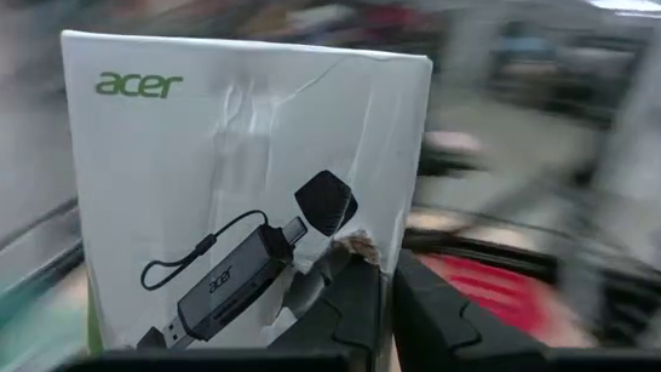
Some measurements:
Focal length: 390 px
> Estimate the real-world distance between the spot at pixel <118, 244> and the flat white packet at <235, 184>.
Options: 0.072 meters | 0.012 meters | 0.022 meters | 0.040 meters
0.040 meters
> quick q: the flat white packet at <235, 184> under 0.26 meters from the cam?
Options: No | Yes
Yes
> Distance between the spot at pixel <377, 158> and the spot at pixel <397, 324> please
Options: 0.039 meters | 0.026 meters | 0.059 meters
0.039 meters
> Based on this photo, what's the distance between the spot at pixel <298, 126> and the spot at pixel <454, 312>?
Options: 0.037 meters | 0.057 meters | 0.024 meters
0.057 meters
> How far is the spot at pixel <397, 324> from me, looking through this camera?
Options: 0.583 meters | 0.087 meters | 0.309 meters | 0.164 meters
0.087 meters
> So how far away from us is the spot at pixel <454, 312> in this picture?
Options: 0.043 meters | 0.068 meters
0.068 meters
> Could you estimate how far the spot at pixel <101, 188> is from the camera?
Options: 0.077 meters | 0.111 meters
0.111 meters
